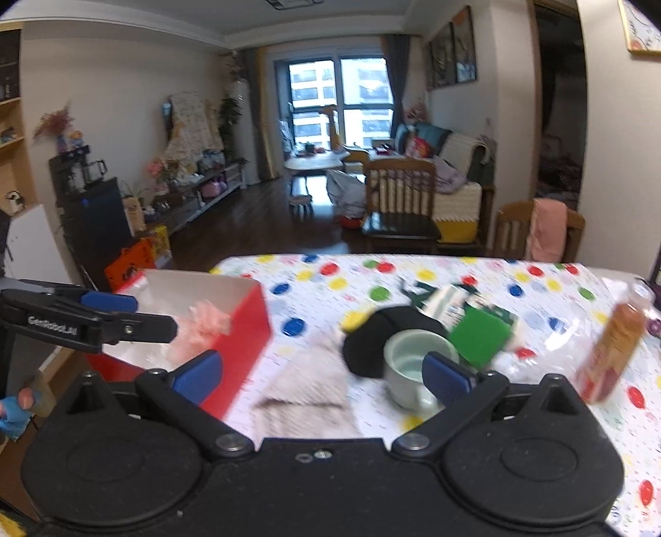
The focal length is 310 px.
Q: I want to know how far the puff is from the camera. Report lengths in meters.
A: Approx. 0.405 m.
